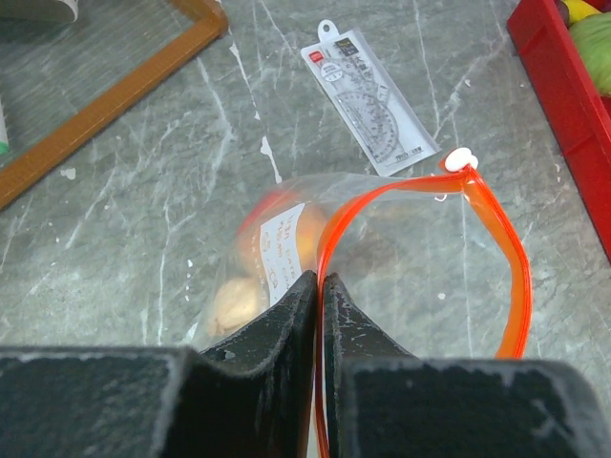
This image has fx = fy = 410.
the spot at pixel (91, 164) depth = 38.8 centimetres.
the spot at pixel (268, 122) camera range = 42.8 centimetres.
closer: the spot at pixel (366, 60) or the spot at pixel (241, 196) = The spot at pixel (241, 196).
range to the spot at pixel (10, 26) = 41.5 centimetres.
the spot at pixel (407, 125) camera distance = 44.9 centimetres.
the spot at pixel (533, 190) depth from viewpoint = 44.9 centimetres.
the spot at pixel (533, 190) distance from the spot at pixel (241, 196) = 32.4 centimetres.
